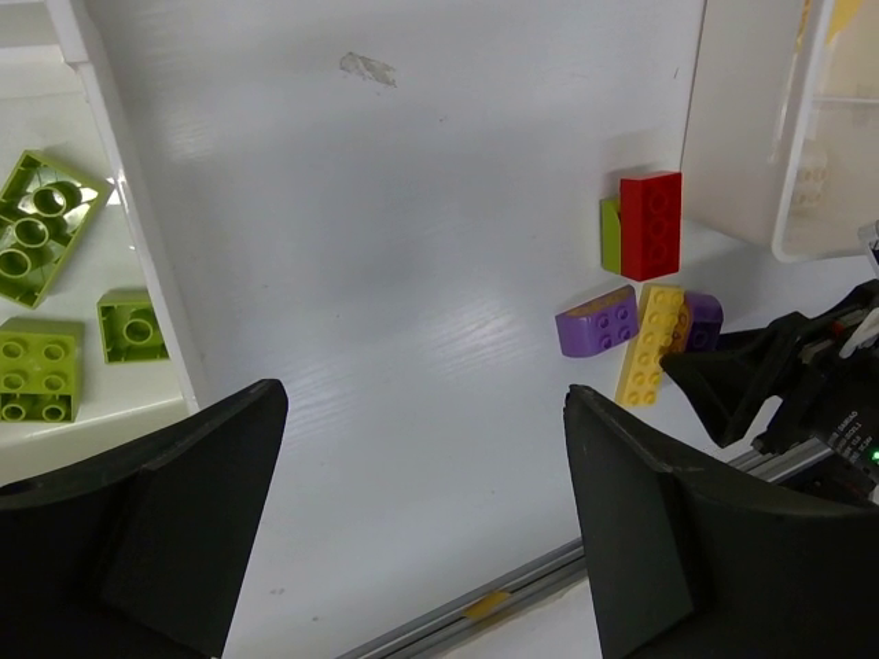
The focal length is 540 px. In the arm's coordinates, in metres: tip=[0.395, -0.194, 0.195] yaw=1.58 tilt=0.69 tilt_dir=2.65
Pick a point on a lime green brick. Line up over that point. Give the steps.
Lime green brick: at (41, 364)
Going straight down, the gripper lands at: (317, 278)
Offset right in the image: about -0.136 m
Offset up in the image: about -0.029 m
Image right, in the arm's axes = (cos(yaw), sin(yaw)) = (cos(1.58), sin(1.58)) = (-0.009, 1.000)
Image up, in the arm's axes = (-sin(yaw), cos(yaw)) = (-1.000, -0.009)
Move = offset right * image right + offset up * image up = -0.136 * (-0.009, 1.000) + (-0.029) * (-1.000, -0.009) = (0.030, -0.136) m
New position = tip + move = (0.395, -0.194) + (0.030, -0.136) = (0.425, -0.330) m
Length of the move = sqrt(0.030^2 + (-0.136)^2) = 0.139 m
Lined up before moving (within 0.02 m)? 0.139 >= 0.02, so no
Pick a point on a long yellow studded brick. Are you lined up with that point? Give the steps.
Long yellow studded brick: at (661, 302)
Going straight down, the gripper lands at: (317, 278)
Offset right in the image: about 0.244 m
Offset up in the image: about -0.032 m
Image right, in the arm's axes = (cos(yaw), sin(yaw)) = (cos(1.58), sin(1.58)) = (-0.009, 1.000)
Image up, in the arm's axes = (-sin(yaw), cos(yaw)) = (-1.000, -0.009)
Move = offset right * image right + offset up * image up = 0.244 * (-0.009, 1.000) + (-0.032) * (-1.000, -0.009) = (0.030, 0.244) m
New position = tip + move = (0.395, -0.194) + (0.030, 0.244) = (0.425, 0.050) m
Length of the move = sqrt(0.030^2 + 0.244^2) = 0.246 m
Lined up (within 0.02 m)? 0.246 >= 0.02, so no
